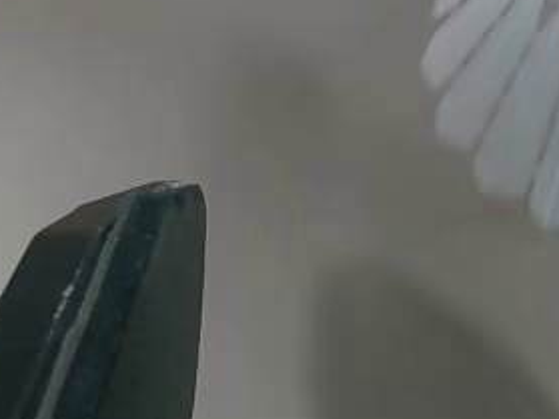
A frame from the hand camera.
The depth of the surface at (495,153) is 12 cm.
The surface at (97,267) has a depth from the camera of 7 cm.
The surface at (301,321) sits 11 cm from the camera.
A string stretched from the surface at (301,321) to the surface at (97,267) would measure 5 cm.
The surface at (349,125) sits 13 cm from the camera.
